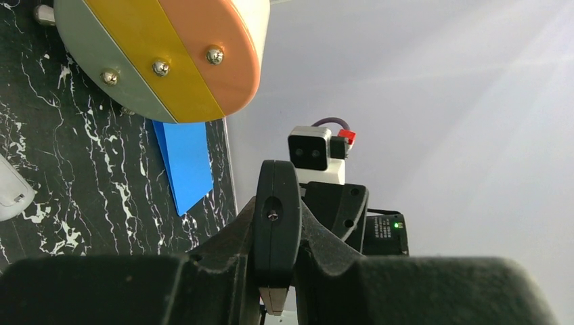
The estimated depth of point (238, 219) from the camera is 109 millimetres.
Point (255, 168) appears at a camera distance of 906 millimetres.
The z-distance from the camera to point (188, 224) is 629 millimetres.
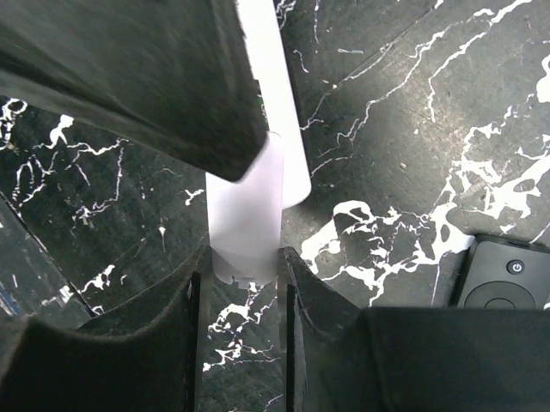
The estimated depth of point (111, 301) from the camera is 274 millimetres.
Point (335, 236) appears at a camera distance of 217 millimetres.
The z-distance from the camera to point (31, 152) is 259 millimetres.
